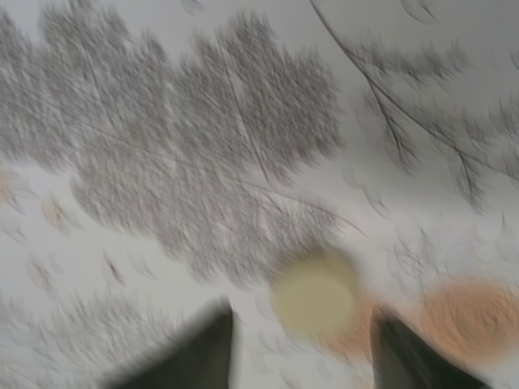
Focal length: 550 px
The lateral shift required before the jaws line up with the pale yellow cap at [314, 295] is 0.3 centimetres to the right.
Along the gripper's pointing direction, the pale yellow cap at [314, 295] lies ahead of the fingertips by 2.5 centimetres.
